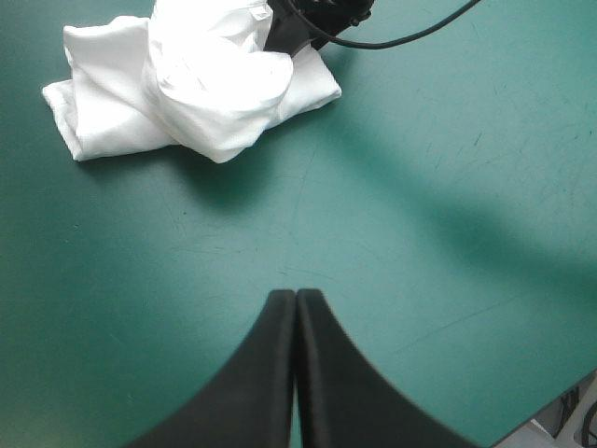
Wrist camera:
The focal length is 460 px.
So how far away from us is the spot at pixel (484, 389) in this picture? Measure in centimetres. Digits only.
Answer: 38.8
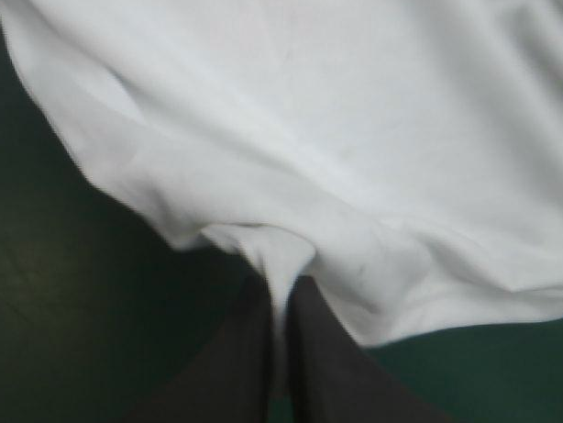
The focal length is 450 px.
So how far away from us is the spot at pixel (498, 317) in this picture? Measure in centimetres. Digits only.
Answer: 22.4
